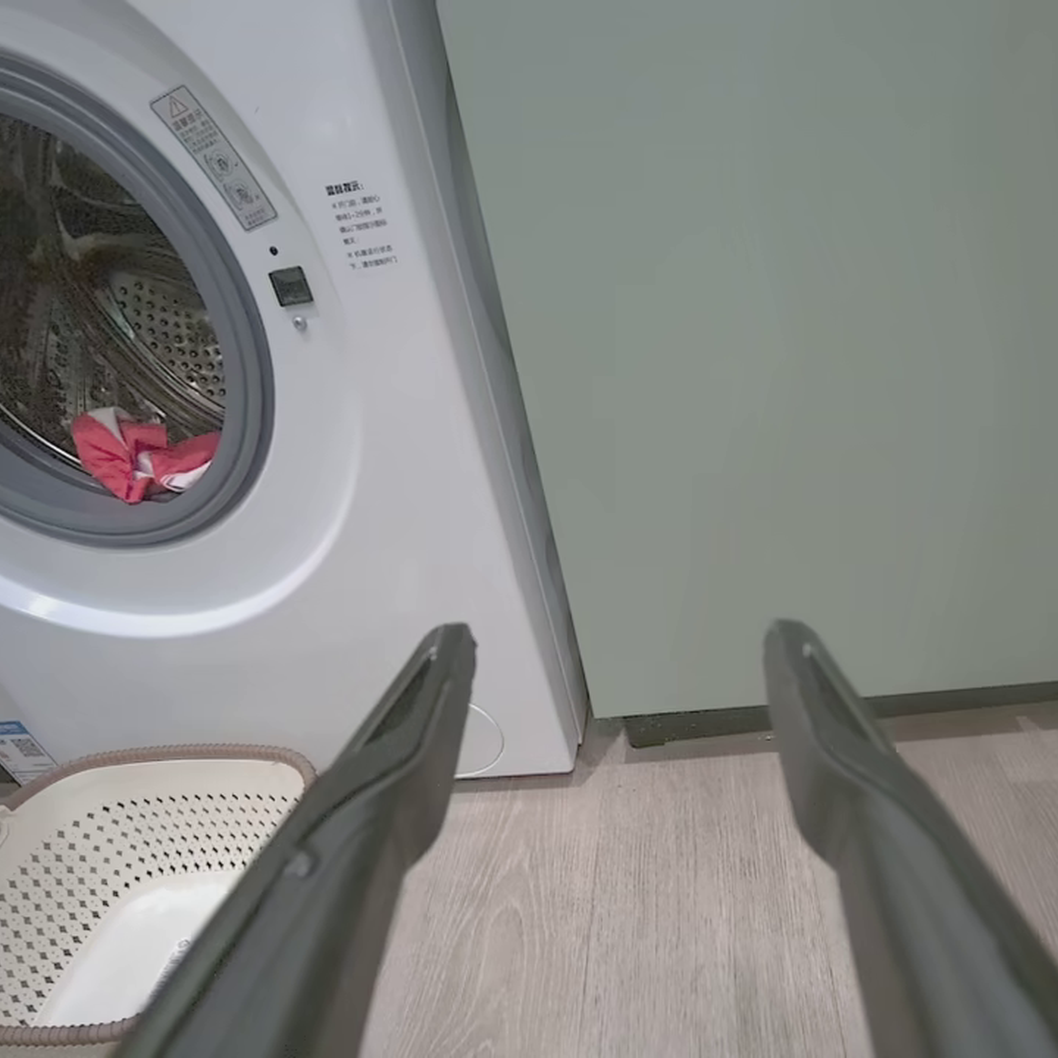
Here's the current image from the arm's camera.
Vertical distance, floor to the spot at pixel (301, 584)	11.2 inches
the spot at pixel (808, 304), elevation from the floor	17.6 inches
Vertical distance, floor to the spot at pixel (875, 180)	20.2 inches
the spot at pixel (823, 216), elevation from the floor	19.6 inches
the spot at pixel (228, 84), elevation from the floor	24.3 inches
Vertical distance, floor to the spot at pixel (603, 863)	0.0 inches
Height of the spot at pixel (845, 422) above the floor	14.2 inches
